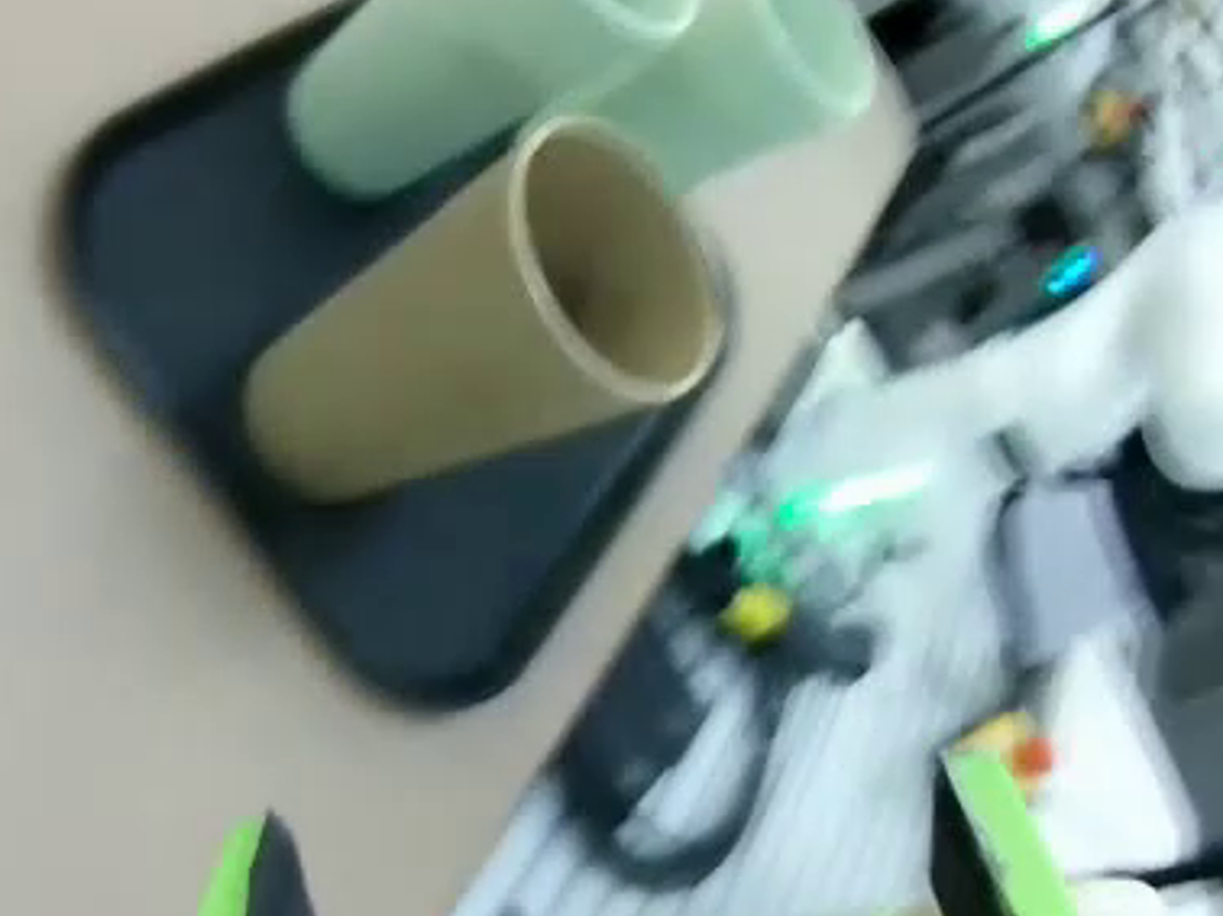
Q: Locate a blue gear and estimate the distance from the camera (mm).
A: not in this picture
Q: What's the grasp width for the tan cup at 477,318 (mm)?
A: 75
